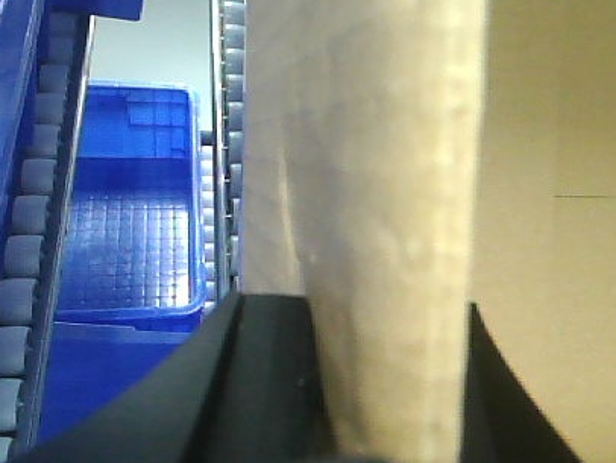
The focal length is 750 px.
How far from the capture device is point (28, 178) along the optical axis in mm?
582

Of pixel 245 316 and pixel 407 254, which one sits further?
pixel 245 316

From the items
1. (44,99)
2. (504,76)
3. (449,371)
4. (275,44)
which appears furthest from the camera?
(44,99)

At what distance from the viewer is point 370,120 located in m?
0.081

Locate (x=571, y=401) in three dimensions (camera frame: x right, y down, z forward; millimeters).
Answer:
(120, 78, 344)

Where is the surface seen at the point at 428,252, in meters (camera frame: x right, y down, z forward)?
(0.012, 0.002, 0.073)

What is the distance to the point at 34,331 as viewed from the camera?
0.508 m

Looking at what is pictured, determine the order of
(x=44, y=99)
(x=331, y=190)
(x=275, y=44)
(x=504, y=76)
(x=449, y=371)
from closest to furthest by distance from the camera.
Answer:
(x=449, y=371), (x=331, y=190), (x=275, y=44), (x=504, y=76), (x=44, y=99)

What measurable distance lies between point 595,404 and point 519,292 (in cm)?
6.6

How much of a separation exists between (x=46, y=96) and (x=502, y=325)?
45.8 centimetres

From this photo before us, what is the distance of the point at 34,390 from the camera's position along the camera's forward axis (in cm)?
48.4

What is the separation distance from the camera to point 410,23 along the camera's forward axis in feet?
0.235

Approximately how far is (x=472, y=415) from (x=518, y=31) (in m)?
0.274

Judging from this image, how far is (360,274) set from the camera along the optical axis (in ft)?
0.276

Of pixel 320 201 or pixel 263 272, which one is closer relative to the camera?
pixel 320 201

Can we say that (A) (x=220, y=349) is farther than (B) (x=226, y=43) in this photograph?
No

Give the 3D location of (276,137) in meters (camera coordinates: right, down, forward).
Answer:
(-0.006, -0.019, 0.153)

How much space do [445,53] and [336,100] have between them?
29 mm

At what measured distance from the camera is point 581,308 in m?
0.342

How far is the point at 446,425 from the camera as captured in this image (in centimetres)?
7.4

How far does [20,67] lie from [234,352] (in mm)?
345

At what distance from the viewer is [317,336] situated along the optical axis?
0.336ft
